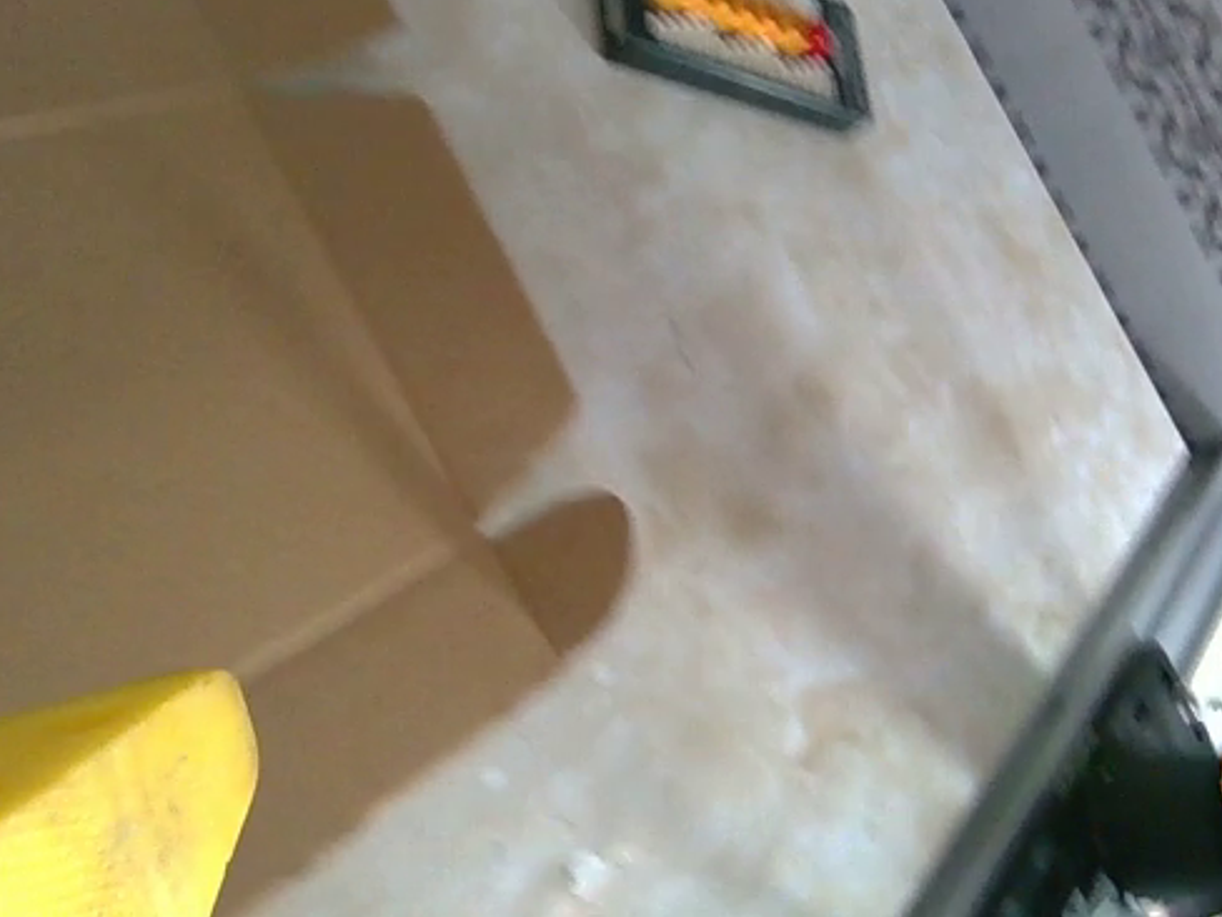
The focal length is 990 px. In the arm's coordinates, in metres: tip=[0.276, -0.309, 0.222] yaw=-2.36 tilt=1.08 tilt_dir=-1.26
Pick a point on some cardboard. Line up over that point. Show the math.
Cardboard: at (174, 339)
Going straight down, the gripper lands at: (192, 788)
Offset right in the picture ≈ -0.031 m
Offset up in the picture ≈ 0.111 m
Picture right, in the arm's axes = (cos(yaw), sin(yaw)) = (cos(-2.36), sin(-2.36)) = (-0.710, -0.704)
Picture up, in the arm's axes = (-sin(yaw), cos(yaw)) = (0.704, -0.710)
Move = offset right · picture right + offset up · picture up = -0.031 · (-0.710, -0.704) + 0.111 · (0.704, -0.710) = (0.100, -0.057) m
New position = tip + move = (0.276, -0.309) + (0.100, -0.057) = (0.376, -0.366) m
Distance to move = √(0.100² + (-0.057)²) = 0.115 m
Lined up already (within 0.02 m)? 0.115 ≥ 0.02, so no
